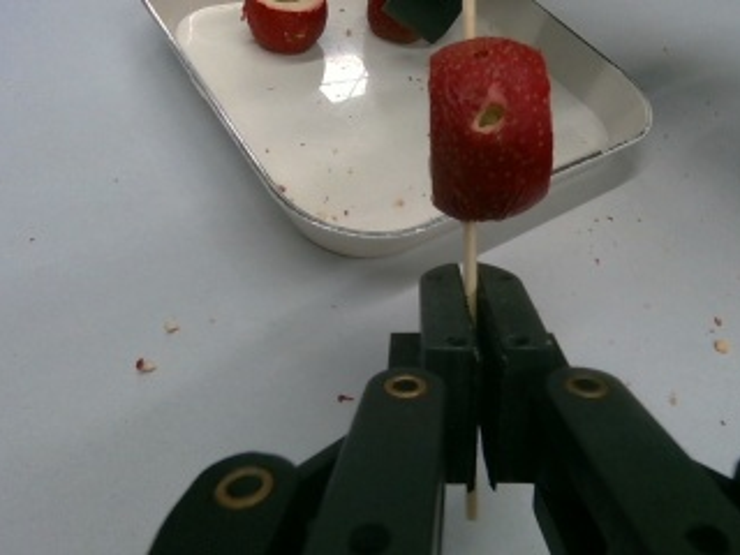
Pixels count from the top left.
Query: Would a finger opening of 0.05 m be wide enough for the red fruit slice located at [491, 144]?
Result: Yes.
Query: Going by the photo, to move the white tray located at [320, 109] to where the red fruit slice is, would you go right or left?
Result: Right.
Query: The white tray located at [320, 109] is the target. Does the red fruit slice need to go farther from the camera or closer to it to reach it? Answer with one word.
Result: Farther.
